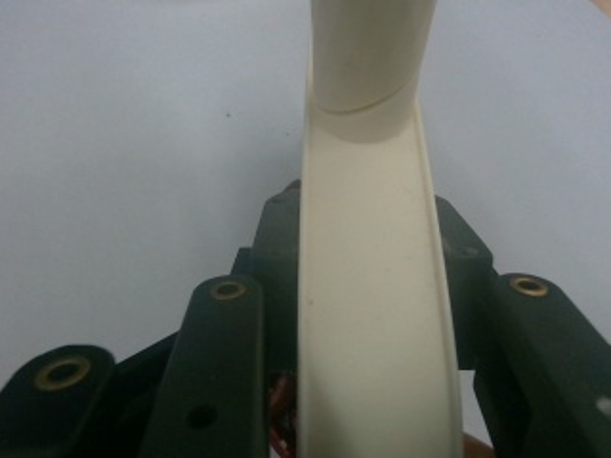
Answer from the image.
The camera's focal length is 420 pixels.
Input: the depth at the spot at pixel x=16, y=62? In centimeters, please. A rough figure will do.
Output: 21
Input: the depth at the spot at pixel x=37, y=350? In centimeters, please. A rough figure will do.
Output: 15
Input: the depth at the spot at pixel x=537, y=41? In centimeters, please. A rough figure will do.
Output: 26
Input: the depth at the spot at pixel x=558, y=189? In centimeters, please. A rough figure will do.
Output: 20
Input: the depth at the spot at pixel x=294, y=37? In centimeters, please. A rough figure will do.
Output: 24
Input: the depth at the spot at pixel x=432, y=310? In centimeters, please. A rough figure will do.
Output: 7
